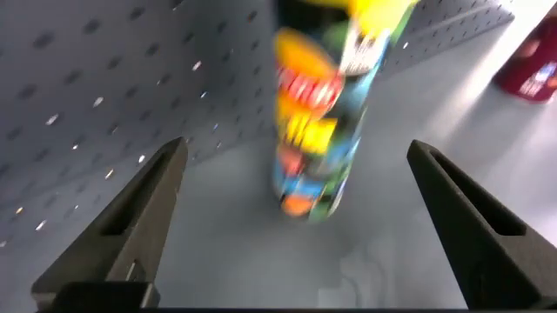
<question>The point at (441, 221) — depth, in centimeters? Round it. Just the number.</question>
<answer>11</answer>
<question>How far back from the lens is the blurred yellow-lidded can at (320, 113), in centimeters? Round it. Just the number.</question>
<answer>15</answer>
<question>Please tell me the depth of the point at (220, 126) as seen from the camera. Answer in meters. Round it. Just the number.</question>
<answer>0.30</answer>
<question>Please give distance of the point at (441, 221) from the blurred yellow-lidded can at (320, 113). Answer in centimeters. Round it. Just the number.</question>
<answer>8</answer>
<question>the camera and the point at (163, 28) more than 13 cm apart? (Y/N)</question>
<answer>Y</answer>
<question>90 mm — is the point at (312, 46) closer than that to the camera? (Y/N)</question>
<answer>N</answer>
